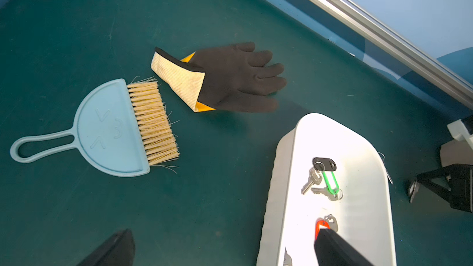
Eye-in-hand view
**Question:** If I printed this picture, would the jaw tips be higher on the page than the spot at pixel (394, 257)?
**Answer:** yes

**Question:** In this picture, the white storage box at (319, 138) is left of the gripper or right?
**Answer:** right

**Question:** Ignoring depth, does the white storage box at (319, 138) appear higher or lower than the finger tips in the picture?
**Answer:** higher

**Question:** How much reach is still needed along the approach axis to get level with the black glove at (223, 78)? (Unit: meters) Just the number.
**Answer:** 0.220

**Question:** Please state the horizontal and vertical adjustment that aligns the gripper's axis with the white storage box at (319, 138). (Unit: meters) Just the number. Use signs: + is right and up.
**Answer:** (0.146, -0.073)

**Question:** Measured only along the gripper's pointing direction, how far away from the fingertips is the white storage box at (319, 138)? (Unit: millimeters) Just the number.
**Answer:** 192

